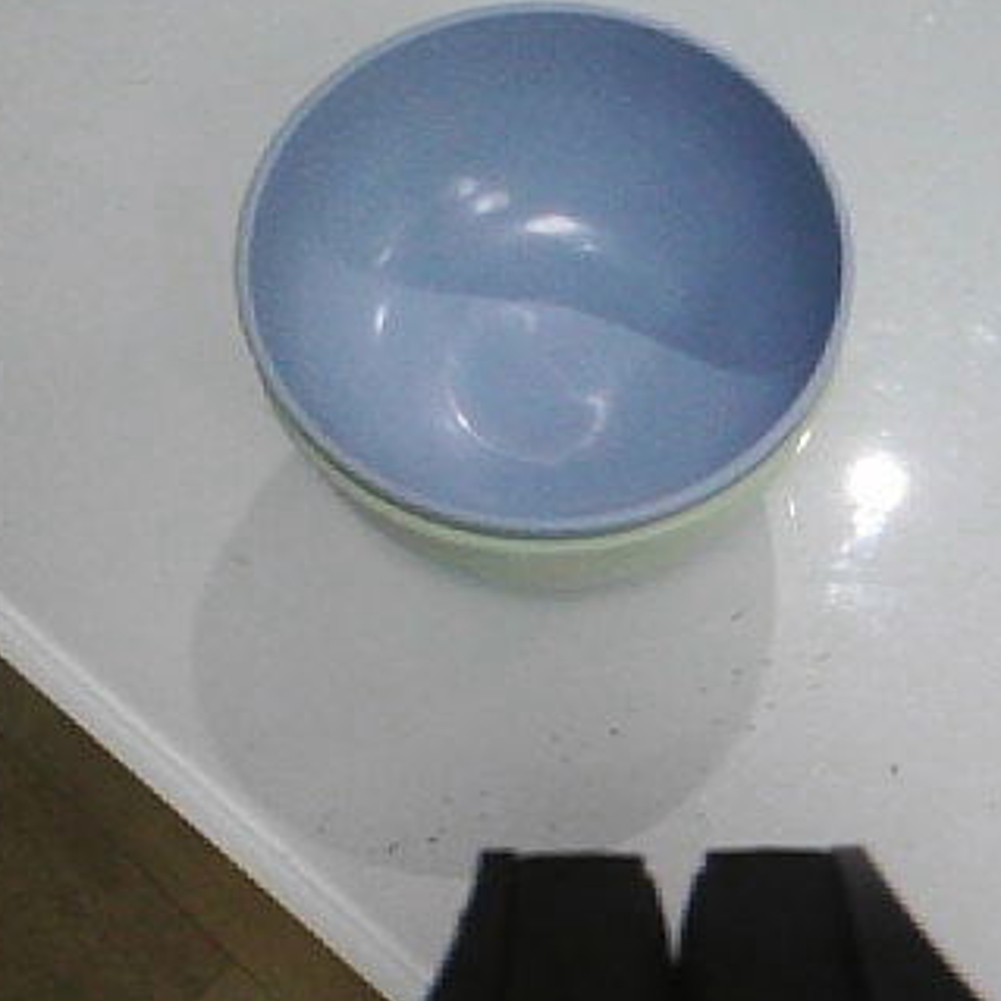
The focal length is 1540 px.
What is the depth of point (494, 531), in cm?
32.0
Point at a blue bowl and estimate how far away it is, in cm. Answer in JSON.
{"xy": [541, 255], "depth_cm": 40.1}
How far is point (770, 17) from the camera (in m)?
0.484
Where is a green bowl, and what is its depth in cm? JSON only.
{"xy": [516, 556], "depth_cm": 32.6}
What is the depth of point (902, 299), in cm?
43.0
